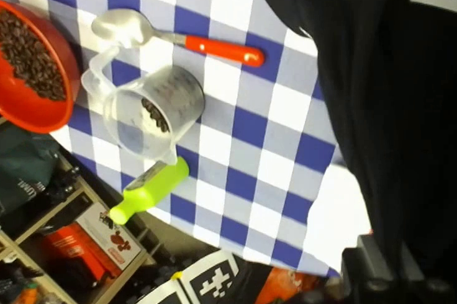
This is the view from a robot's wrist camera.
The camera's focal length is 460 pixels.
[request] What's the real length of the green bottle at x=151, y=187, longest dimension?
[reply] about 119 millimetres
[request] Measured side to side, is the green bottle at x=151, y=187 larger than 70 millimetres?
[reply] no
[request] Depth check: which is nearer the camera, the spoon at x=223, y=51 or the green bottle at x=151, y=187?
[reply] the spoon
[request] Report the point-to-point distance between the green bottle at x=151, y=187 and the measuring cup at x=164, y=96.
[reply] about 124 millimetres
